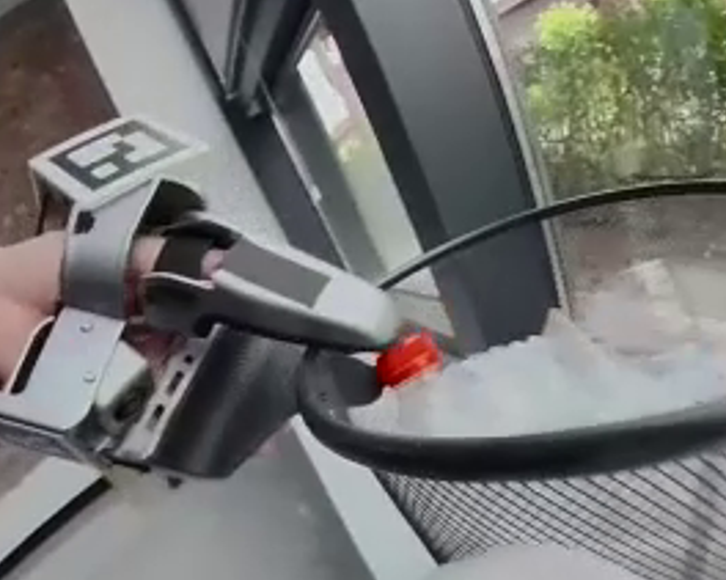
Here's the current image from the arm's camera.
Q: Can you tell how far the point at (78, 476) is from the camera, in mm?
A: 1856 mm.
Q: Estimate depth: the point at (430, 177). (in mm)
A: 428 mm.
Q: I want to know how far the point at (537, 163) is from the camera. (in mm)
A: 460 mm.
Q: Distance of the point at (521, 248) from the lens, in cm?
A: 46.7 cm.
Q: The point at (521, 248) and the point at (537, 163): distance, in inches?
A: 3.9 in.
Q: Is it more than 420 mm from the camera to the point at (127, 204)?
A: No.
